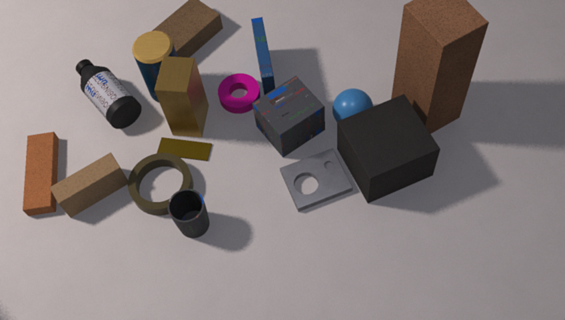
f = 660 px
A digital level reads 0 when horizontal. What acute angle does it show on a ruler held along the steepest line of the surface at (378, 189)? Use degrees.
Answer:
90
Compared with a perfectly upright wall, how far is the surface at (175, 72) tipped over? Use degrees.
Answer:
90
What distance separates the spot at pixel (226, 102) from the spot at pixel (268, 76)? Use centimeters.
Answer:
10.4
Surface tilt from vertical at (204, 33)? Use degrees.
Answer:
1
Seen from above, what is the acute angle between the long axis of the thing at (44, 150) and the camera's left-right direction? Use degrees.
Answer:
82
